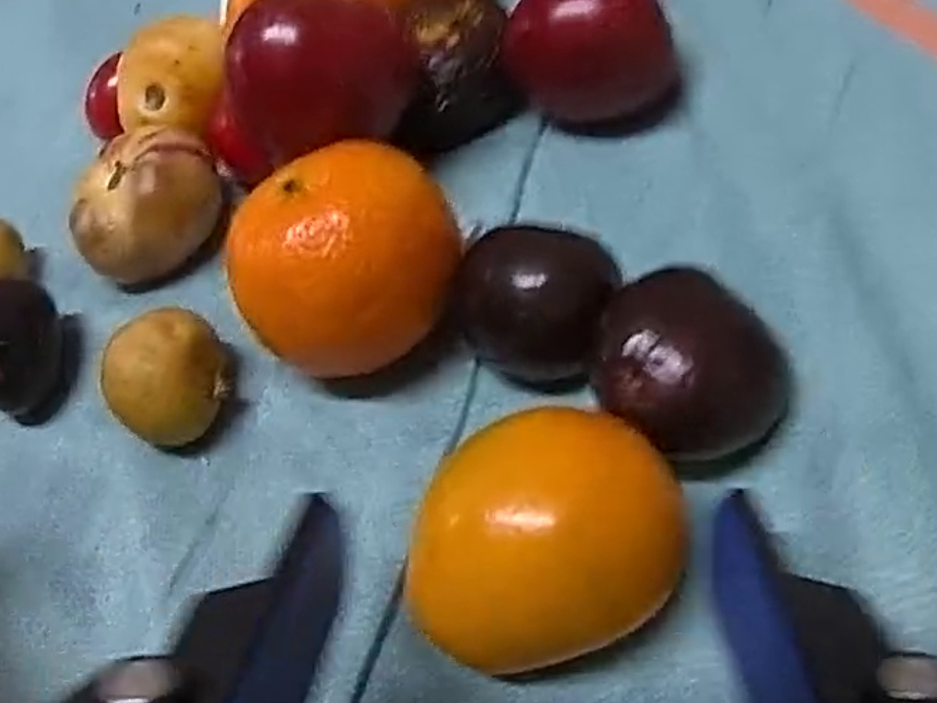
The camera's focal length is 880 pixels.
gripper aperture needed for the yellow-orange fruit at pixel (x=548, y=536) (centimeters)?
4.1 centimeters wide.
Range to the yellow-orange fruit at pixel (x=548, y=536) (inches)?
Approximately 4.4 inches.
